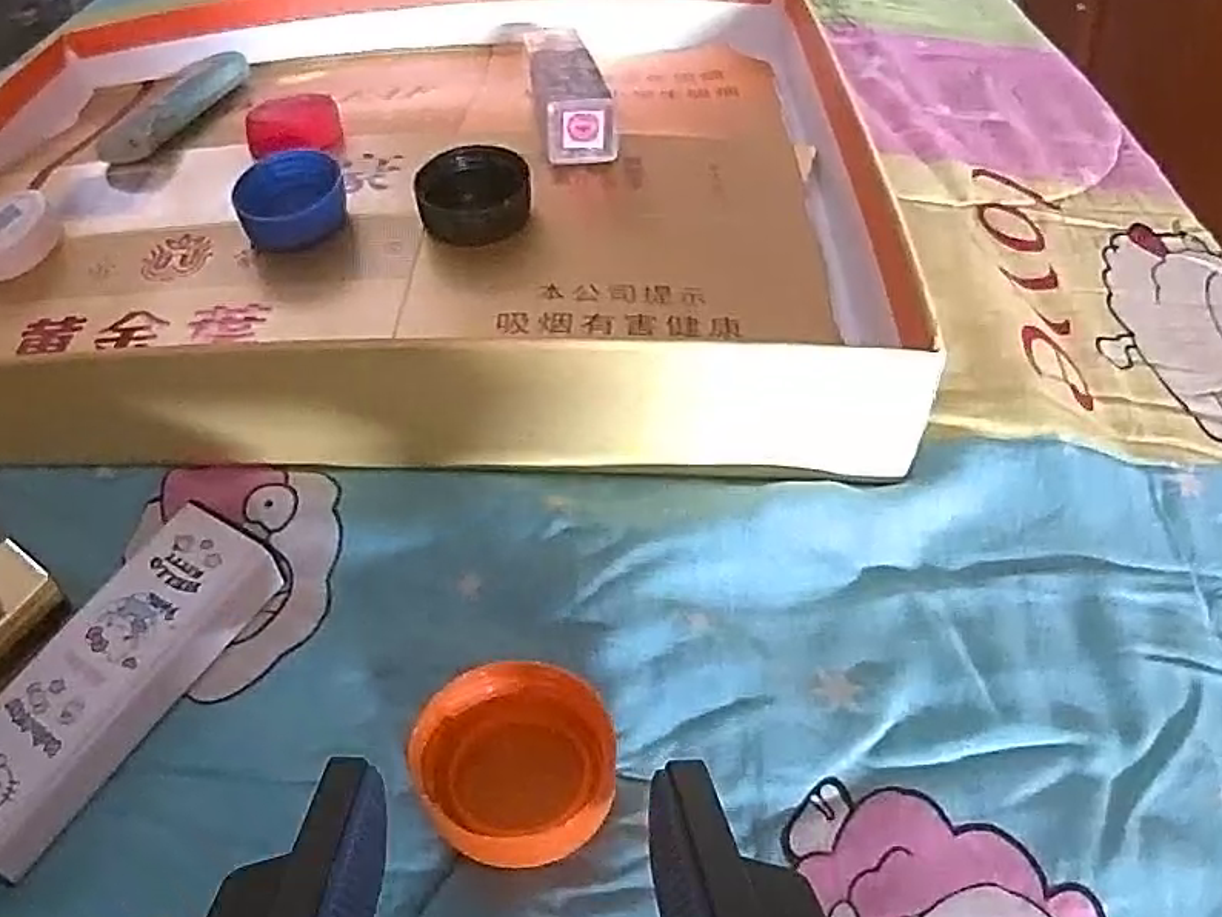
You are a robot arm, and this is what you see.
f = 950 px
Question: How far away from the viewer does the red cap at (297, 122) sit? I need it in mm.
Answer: The depth is 264 mm.

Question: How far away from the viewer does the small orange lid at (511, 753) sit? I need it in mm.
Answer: The depth is 141 mm.

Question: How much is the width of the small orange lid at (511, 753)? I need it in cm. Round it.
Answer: roughly 3 cm

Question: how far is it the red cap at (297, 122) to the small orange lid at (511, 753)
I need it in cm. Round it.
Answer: approx 21 cm

